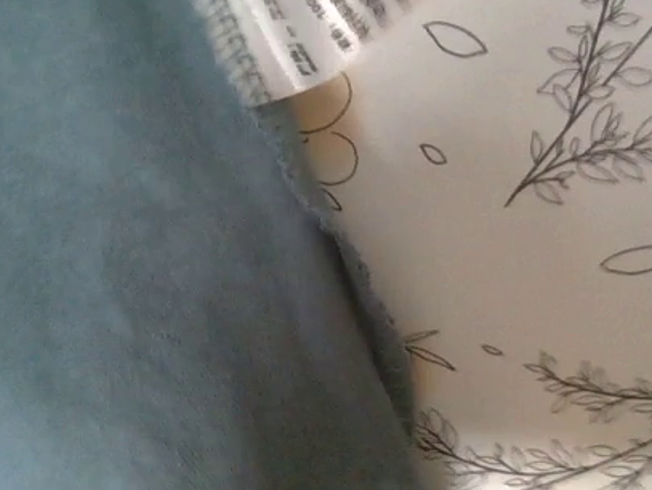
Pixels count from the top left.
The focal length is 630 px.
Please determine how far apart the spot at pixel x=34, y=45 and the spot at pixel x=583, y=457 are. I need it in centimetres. 11.5 centimetres
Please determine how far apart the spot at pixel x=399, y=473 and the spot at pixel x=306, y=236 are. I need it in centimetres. 4.4 centimetres
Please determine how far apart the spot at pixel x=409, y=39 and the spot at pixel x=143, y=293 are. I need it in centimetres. 6.1 centimetres
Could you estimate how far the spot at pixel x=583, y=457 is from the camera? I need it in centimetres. 10.2 centimetres
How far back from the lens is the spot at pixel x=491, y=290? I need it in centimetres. 10.2 centimetres
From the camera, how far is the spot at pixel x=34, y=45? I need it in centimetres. 11.0 centimetres
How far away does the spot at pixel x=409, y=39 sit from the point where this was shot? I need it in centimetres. 9.9 centimetres
